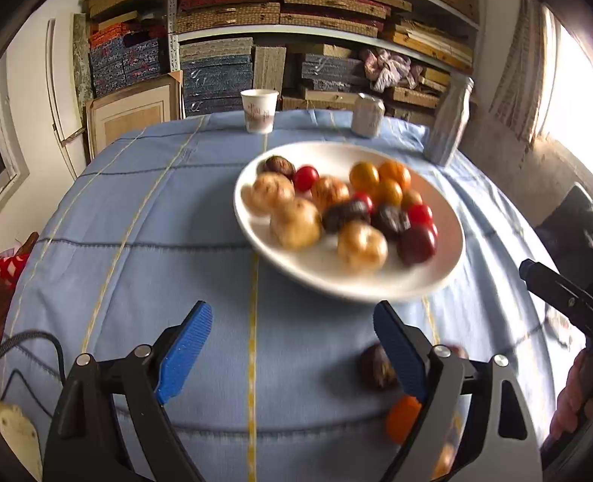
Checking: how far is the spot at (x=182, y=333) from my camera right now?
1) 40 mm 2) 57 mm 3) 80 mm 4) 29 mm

3)

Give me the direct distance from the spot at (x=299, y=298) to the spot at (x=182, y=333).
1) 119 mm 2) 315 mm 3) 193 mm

1)

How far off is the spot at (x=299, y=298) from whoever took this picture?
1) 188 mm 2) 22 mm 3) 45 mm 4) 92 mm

1)

